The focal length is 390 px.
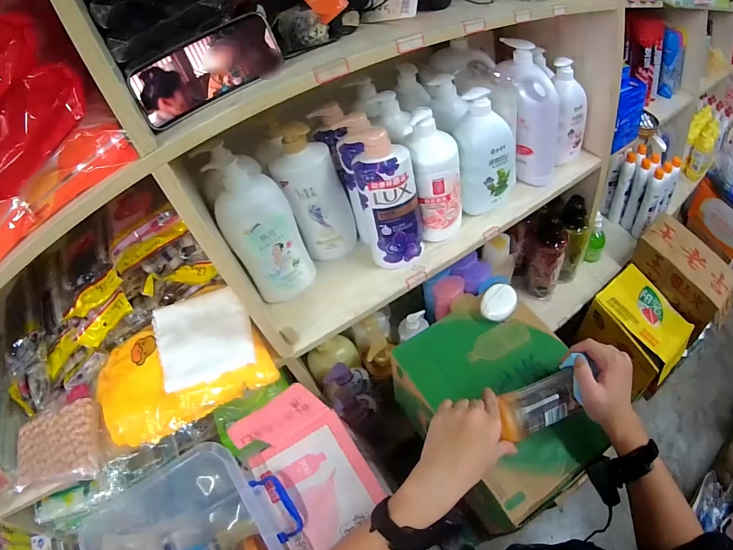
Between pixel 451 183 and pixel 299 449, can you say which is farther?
pixel 451 183

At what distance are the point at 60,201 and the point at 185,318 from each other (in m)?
0.283

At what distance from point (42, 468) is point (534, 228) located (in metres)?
1.202

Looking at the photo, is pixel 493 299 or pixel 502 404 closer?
pixel 502 404

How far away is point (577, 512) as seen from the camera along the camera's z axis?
117.7cm

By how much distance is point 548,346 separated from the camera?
53.3cm

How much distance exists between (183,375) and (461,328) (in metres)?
0.413

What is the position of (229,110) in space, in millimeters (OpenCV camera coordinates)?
(-123, -156, 324)

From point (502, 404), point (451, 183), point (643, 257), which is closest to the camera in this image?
point (502, 404)

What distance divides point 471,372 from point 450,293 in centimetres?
29.0

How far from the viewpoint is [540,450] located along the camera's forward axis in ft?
1.475

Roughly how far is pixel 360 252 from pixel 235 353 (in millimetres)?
280

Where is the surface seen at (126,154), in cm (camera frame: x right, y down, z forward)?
(-21.2, -11.4, 29.3)

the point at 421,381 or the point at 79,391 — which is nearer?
the point at 421,381

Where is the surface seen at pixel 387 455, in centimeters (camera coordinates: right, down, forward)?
(5.1, 36.8, 74.3)

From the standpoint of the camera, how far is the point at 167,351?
20.49 inches

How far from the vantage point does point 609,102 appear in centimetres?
67.8

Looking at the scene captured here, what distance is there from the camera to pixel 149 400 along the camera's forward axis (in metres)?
0.491

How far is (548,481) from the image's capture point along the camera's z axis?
1.334 feet

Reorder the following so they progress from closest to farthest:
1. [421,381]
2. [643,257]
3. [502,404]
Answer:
[502,404] → [421,381] → [643,257]

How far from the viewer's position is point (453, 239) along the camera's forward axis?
0.664 m

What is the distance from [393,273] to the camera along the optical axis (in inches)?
25.30

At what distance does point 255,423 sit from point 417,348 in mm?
262
